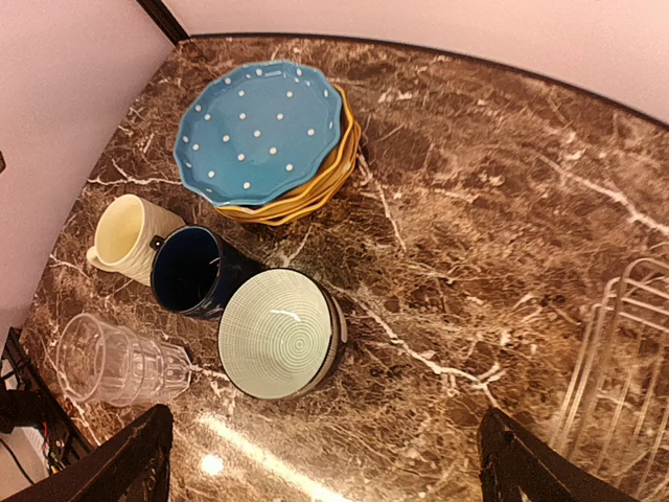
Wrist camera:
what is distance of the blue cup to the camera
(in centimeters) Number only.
38.6
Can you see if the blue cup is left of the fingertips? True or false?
True.
